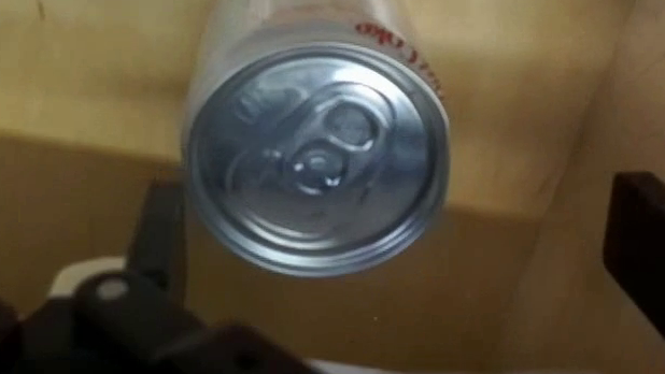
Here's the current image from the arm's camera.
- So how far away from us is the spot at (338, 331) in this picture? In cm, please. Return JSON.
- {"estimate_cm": 31.7}
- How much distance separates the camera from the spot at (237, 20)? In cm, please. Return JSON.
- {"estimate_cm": 16.8}
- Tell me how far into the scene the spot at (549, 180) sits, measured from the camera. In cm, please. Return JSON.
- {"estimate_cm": 28.9}
